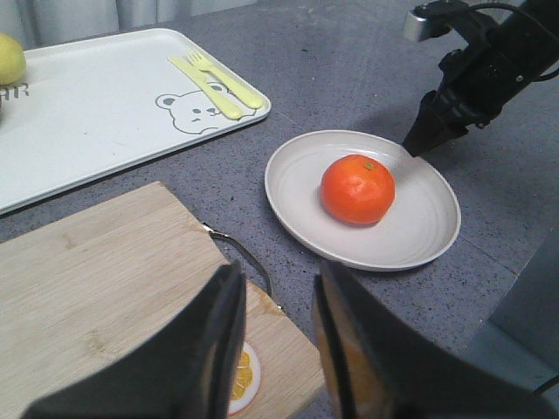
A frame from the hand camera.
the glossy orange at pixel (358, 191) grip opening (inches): 2.8
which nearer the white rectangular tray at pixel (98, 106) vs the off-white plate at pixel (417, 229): off-white plate
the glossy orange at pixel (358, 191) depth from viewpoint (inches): 15.6
